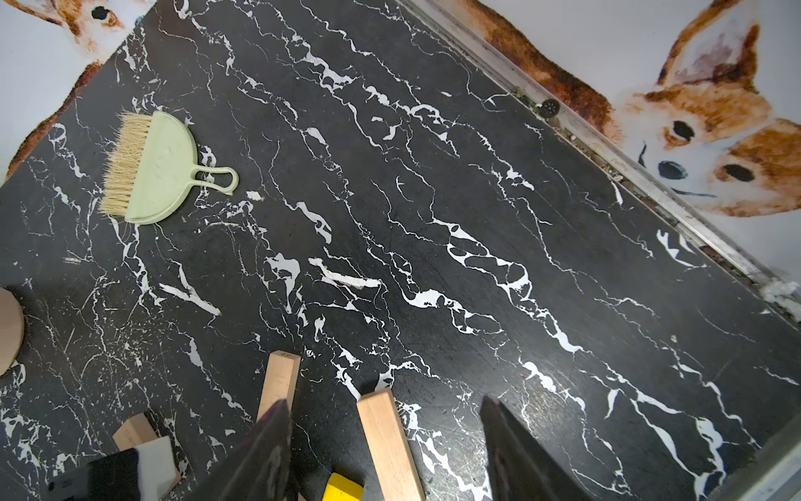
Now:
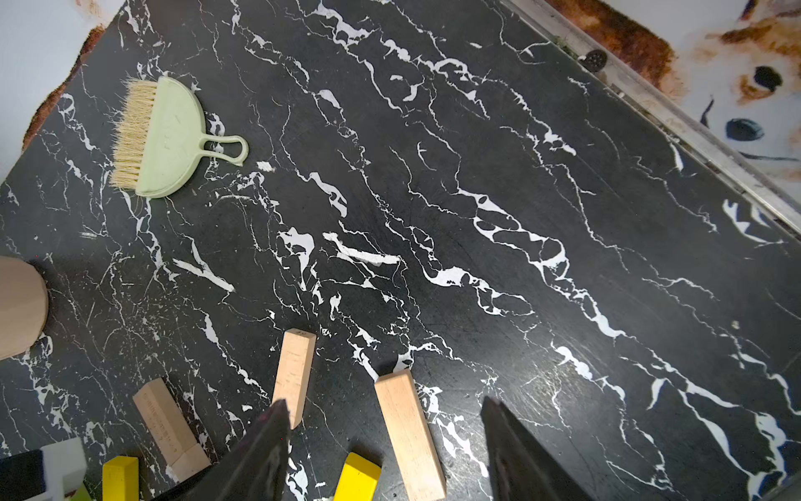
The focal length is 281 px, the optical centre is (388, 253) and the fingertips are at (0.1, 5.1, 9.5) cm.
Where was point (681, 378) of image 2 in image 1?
[631, 388]
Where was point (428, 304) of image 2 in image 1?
[407, 324]
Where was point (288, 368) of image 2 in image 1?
[273, 389]
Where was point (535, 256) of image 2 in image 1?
[502, 279]
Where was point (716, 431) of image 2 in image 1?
[665, 437]
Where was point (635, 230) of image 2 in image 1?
[586, 255]
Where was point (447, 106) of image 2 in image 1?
[422, 145]
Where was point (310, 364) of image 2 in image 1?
[295, 385]
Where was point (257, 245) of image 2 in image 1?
[244, 269]
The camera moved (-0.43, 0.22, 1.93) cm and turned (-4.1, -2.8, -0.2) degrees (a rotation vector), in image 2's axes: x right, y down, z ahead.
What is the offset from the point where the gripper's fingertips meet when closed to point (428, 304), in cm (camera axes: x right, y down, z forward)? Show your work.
In image 1: (407, 324)
Lens distortion: small
Without the rotation = (407, 324) rotated by (4.1, 2.8, 0.2) degrees = (420, 303)
Parallax in x = 420 − 428 = -8 px, too small to triangulate
Estimated depth ≈ 23.4 cm
Right of the camera ≈ 3.3 cm
Down from the camera ≈ 3.9 cm
Offset = (right, down, depth) − fingertips = (3.3, 3.9, 23.4) − (0.1, 5.1, 9.5) = (3.2, -1.2, 13.9) cm
Would the fingertips close on that exact spot? no
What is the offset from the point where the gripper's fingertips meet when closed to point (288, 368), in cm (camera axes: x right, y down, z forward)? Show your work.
In image 1: (273, 389)
Lens distortion: small
Without the rotation = (273, 389) rotated by (4.1, 2.8, 0.2) degrees = (292, 362)
Parallax in y = 362 − 368 = -6 px, too small to triangulate
Estimated depth ≈ 24.5 cm
Right of the camera ≈ -8.7 cm
Down from the camera ≈ 9.3 cm
Offset = (right, down, depth) − fingertips = (-8.7, 9.3, 24.5) − (0.1, 5.1, 9.5) = (-8.8, 4.2, 15.0) cm
Would the fingertips close on that exact spot? no
